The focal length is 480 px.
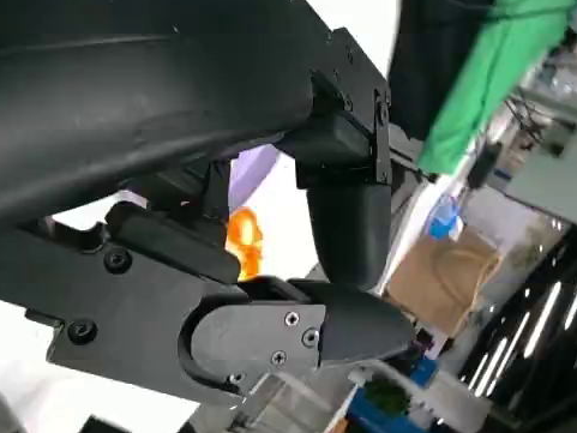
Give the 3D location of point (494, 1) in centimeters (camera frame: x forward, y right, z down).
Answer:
(66.9, 29.3, -30.7)

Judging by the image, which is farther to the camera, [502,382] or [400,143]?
[502,382]

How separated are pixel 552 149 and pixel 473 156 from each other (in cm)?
23.5

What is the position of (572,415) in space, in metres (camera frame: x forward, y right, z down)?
(3.592, 2.321, 1.633)

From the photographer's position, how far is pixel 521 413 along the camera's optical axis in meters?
4.48

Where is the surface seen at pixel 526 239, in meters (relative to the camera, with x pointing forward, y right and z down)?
(5.507, 2.864, 0.273)

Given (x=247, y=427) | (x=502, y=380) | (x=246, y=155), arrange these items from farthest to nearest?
(x=502, y=380)
(x=247, y=427)
(x=246, y=155)

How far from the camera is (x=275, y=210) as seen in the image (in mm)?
566

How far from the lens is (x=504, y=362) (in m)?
4.99

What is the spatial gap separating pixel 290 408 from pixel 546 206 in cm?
330.5

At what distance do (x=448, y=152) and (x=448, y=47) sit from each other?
0.20 m

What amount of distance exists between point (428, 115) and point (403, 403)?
520.8 cm

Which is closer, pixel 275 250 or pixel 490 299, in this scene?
pixel 275 250

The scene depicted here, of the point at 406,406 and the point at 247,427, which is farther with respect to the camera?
the point at 406,406

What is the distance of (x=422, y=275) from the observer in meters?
1.34

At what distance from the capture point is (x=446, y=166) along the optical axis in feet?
2.94

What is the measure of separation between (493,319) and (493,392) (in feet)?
3.02

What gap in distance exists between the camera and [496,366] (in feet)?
16.73

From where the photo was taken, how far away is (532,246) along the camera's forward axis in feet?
18.02

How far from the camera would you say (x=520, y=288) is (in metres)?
5.50

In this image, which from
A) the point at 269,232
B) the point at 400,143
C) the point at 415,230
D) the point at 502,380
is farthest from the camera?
the point at 502,380

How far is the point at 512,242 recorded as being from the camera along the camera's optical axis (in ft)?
18.24

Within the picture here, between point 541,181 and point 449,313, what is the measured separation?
0.43 m
